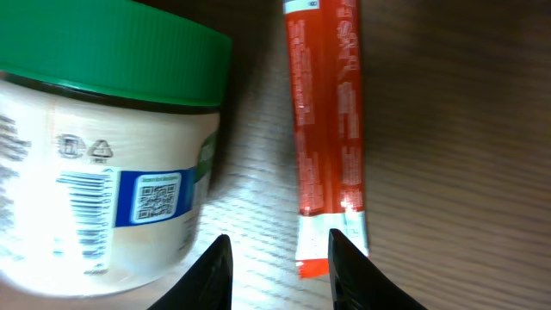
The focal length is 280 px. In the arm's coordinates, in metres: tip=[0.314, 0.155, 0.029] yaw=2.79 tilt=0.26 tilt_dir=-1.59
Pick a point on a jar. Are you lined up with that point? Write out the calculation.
Jar: at (114, 67)
Spot straight below the gripper: (280, 210)
Error right in the image ≈ -0.035 m
Error up in the image ≈ 0.058 m
Image right, in the arm's axes = (cos(yaw), sin(yaw)) = (cos(2.79), sin(2.79)) = (-0.939, 0.344)
Image up, in the arm's axes = (-sin(yaw), cos(yaw)) = (-0.344, -0.939)
Move = error right · image right + error up · image up = -0.035 · (-0.939, 0.344) + 0.058 · (-0.344, -0.939) = (0.013, -0.067) m
New position = tip + move = (0.314, 0.155) + (0.013, -0.067) = (0.327, 0.088) m
Distance to move = √(0.013² + (-0.067)²) = 0.068 m
Lined up (within 0.02 m)? 0.068 ≥ 0.02, so no
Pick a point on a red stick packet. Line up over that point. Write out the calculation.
Red stick packet: at (320, 20)
Spot straight below the gripper: (280, 210)
Error right in the image ≈ 0.015 m
Error up in the image ≈ 0.084 m
Image right, in the arm's axes = (cos(yaw), sin(yaw)) = (cos(2.79), sin(2.79)) = (-0.939, 0.344)
Image up, in the arm's axes = (-sin(yaw), cos(yaw)) = (-0.344, -0.939)
Move = error right · image right + error up · image up = 0.015 · (-0.939, 0.344) + 0.084 · (-0.344, -0.939) = (-0.043, -0.074) m
New position = tip + move = (0.314, 0.155) + (-0.043, -0.074) = (0.271, 0.081) m
Distance to move = √((-0.043)² + (-0.074)²) = 0.086 m
Lined up before the move (within 0.02 m)? 0.086 ≥ 0.02, so no
